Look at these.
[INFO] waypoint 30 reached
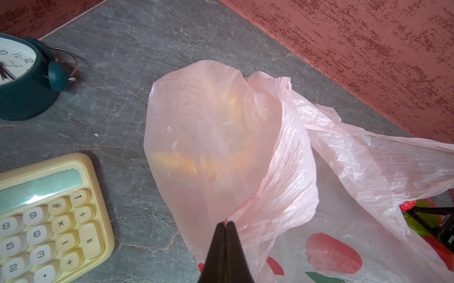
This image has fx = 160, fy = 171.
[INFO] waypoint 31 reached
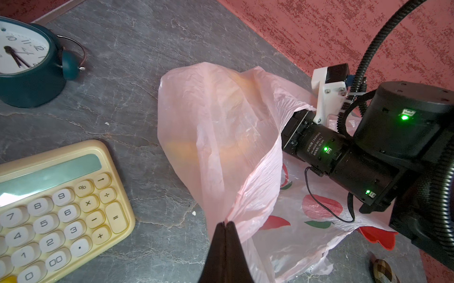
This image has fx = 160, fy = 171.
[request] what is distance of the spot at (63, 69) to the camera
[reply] It's about 20.8 cm away.
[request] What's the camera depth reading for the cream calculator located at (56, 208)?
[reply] Around 17.4 cm.
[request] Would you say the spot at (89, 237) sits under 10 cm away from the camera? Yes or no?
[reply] No
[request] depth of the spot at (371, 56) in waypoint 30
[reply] Estimated at 47.5 cm.
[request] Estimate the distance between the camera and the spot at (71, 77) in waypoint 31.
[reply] 21.7 cm, roughly.
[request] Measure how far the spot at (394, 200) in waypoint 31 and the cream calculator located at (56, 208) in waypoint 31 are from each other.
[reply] About 36.8 cm.
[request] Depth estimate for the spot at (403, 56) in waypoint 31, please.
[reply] The camera is 49.5 cm from the spot at (403, 56) in waypoint 31.
